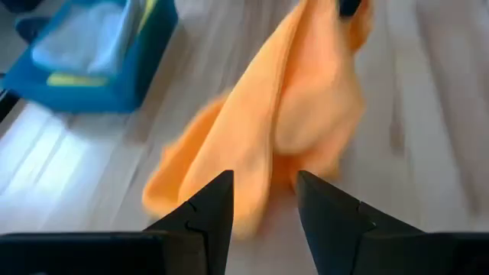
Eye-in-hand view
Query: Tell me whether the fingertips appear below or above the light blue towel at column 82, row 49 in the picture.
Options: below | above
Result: below
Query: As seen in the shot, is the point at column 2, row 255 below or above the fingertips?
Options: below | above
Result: below
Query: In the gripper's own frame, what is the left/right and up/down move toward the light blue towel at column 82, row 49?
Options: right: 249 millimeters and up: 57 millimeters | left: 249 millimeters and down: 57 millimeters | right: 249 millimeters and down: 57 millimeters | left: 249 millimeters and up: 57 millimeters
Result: left: 249 millimeters and up: 57 millimeters
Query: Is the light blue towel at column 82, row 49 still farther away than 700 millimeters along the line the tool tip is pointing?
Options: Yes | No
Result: No
